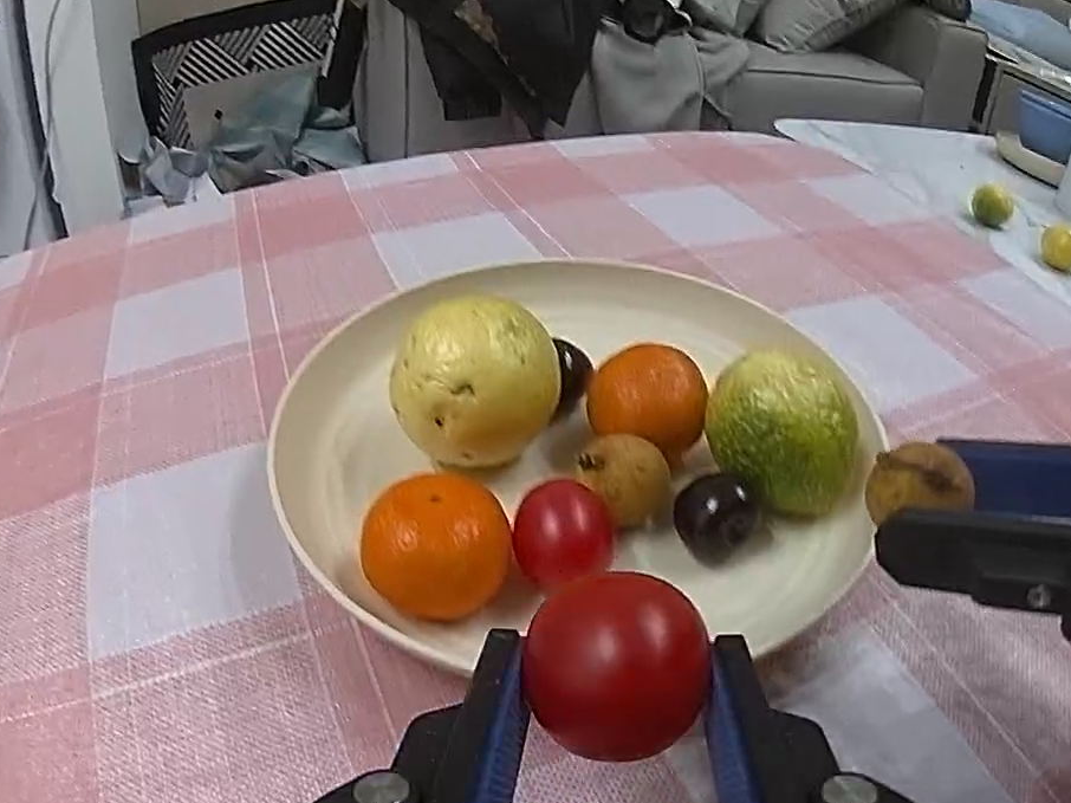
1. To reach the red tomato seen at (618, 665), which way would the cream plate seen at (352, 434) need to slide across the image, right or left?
right
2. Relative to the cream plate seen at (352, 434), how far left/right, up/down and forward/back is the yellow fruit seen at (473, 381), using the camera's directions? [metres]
0.050 right, 0.013 up, 0.037 back
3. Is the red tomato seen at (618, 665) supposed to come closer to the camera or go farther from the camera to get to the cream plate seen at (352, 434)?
farther
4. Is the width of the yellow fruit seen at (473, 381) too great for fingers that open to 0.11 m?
Nope
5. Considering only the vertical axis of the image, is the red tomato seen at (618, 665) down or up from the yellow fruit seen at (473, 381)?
down
